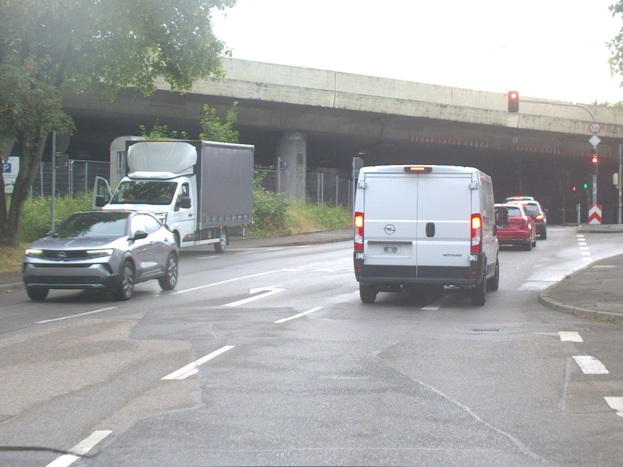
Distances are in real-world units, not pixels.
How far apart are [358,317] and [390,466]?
11.3 m

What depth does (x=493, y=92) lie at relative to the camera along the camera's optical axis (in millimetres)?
70058

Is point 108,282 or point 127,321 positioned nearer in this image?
point 127,321

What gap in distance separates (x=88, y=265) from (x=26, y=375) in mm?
10163

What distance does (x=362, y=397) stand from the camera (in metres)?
11.4

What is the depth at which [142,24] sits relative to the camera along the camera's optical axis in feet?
103

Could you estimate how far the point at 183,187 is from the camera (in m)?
36.9

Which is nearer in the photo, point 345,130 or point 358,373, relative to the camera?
point 358,373

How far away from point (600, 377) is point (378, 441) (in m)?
4.26

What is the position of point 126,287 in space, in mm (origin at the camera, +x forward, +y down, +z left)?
(22614, 905, 3137)

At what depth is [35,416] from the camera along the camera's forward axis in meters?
9.98

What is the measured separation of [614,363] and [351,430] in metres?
4.99

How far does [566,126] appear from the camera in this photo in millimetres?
73464

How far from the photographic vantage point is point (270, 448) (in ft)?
28.7

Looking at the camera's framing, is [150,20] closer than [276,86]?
Yes

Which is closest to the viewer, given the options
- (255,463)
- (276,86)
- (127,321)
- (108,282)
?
(255,463)

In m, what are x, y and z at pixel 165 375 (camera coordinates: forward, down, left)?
(12.66, 1.34, 1.39)

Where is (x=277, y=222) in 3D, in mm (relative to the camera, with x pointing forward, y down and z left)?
(48613, -413, 1256)

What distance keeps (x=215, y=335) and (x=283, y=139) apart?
58.2 metres

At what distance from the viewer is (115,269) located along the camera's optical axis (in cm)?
2255

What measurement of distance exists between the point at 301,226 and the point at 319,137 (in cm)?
2114

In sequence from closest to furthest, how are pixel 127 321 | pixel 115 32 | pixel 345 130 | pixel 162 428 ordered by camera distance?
1. pixel 162 428
2. pixel 127 321
3. pixel 115 32
4. pixel 345 130

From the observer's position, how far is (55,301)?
22.8 meters
